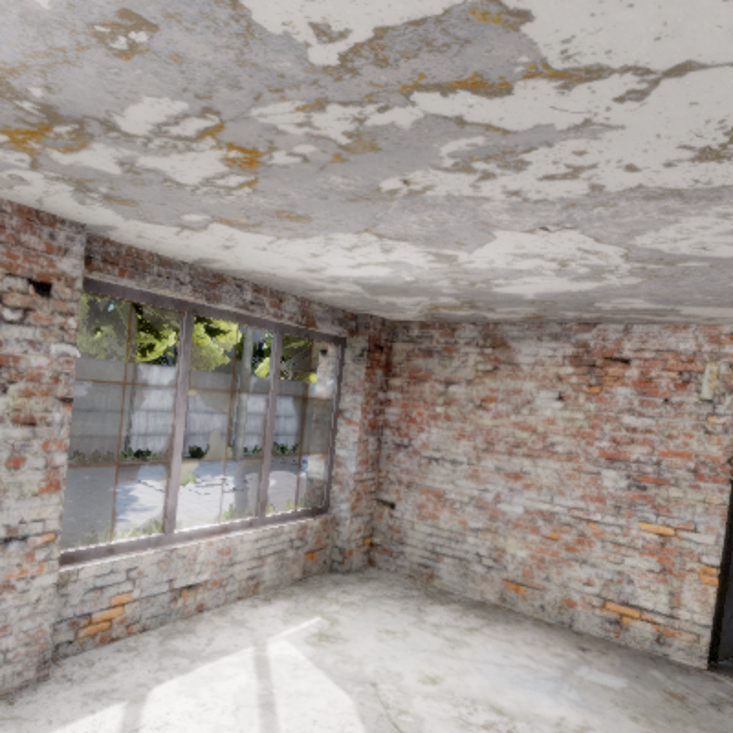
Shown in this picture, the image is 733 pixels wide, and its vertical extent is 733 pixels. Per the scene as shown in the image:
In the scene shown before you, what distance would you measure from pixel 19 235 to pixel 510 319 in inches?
197

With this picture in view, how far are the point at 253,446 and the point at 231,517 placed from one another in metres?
14.7

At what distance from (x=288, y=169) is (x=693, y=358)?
492 centimetres

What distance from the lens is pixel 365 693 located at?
14.0ft

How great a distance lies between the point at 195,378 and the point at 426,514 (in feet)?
62.1

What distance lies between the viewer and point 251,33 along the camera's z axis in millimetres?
1677

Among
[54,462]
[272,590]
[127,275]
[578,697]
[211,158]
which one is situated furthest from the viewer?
[272,590]

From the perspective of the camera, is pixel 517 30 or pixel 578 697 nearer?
pixel 517 30

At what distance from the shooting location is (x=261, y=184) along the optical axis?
2882mm

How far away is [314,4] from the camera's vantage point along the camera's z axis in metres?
1.55

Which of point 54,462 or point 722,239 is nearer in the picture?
point 722,239

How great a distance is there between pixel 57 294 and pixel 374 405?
14.6 ft

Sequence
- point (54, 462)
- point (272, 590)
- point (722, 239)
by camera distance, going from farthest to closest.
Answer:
point (272, 590), point (54, 462), point (722, 239)

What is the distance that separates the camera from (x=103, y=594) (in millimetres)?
4286

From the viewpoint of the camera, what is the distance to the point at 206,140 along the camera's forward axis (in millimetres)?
2393

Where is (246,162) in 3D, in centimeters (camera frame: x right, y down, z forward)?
(-55, -89, 261)

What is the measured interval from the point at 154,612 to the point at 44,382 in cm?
237

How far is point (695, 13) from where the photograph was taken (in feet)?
5.19

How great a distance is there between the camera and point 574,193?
9.21 ft

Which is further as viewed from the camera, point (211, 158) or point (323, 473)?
point (323, 473)

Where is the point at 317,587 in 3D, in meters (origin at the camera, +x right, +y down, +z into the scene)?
(-0.58, 2.52, 6.48)

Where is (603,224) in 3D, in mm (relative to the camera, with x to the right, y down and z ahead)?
(1152, -694, 3226)

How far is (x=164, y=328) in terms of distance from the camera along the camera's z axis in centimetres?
2336
